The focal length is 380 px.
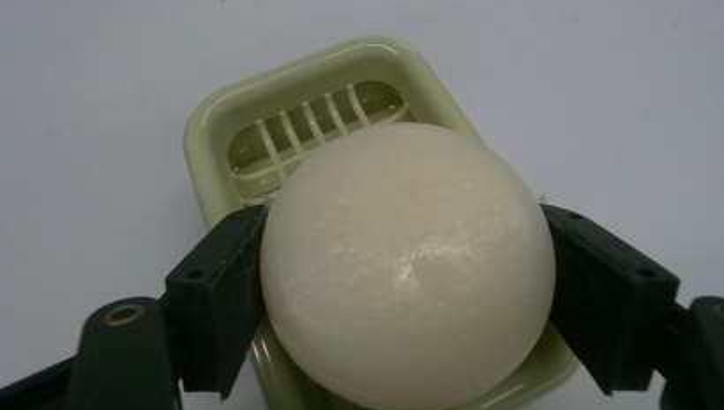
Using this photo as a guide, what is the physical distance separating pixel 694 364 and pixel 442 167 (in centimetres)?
5.1

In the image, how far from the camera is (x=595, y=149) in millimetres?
151

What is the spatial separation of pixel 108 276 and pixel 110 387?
4.08 inches

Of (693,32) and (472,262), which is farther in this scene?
(693,32)

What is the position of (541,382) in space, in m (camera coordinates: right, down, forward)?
(0.043, 0.042, 0.091)

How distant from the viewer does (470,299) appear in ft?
0.227

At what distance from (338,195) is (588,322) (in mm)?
56

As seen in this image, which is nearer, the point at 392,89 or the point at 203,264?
the point at 203,264

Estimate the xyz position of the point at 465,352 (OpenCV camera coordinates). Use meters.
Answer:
(0.018, 0.026, 0.068)

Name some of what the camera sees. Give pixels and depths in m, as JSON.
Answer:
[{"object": "pale green slatted soap dish", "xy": [327, 94], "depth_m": 0.137}, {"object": "round cream soap bar", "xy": [407, 264], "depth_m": 0.070}]

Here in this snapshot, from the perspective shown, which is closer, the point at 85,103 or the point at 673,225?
the point at 673,225

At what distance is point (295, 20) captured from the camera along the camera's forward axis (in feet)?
0.593

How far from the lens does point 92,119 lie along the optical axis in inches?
6.38

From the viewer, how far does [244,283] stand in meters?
0.076

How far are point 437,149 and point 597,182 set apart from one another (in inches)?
3.84

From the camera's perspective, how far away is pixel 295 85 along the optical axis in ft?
0.426

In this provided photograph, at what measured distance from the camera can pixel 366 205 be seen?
0.075 meters

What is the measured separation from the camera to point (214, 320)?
66mm
